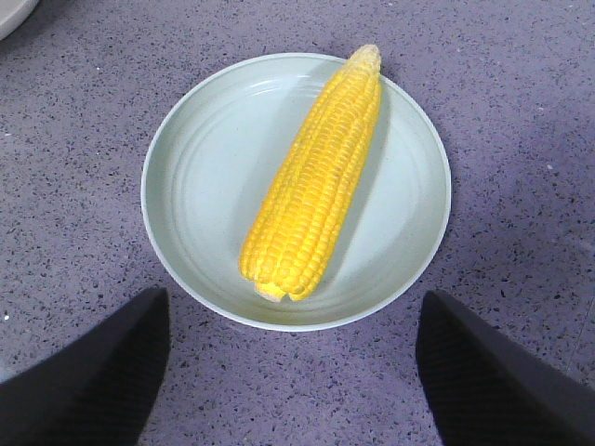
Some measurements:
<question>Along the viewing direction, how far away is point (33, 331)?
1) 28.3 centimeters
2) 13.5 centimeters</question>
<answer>1)</answer>
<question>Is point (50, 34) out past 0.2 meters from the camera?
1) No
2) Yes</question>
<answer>2)</answer>
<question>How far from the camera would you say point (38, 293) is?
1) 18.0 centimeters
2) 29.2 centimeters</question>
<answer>2)</answer>
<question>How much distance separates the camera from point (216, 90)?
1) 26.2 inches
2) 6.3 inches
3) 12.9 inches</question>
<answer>3)</answer>
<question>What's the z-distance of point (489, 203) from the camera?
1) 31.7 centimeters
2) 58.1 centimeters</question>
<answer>1)</answer>
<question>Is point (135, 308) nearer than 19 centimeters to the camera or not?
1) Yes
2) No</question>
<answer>1)</answer>
